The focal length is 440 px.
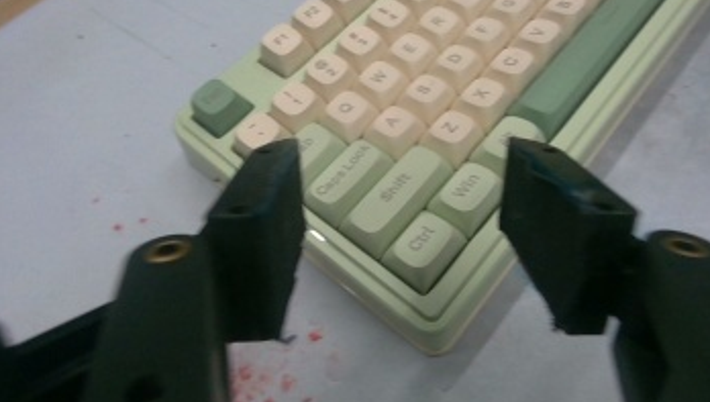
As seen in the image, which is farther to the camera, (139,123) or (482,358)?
(139,123)

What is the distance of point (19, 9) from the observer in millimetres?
360

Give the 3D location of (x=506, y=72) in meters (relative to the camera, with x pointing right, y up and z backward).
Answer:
(0.056, 0.047, -0.160)

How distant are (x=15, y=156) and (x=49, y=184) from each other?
1.51 inches

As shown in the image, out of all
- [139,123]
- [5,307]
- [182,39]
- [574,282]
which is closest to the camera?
[574,282]

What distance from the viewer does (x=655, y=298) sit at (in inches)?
2.59

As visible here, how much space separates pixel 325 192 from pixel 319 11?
0.292 ft

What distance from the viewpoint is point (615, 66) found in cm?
16.0

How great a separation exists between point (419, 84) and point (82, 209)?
0.167 m

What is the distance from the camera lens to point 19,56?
29.9cm

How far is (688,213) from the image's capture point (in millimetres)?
148

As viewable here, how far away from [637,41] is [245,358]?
0.620 ft

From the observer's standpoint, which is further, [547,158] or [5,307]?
[5,307]

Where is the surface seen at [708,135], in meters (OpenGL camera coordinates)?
(0.135, 0.025, -0.160)

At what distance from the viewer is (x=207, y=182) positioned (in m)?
0.206

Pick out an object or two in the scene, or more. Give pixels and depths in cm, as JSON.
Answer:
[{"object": "keyboard", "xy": [458, 49], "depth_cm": 17.1}]

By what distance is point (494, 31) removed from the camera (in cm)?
17.1

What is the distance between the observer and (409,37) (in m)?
0.179
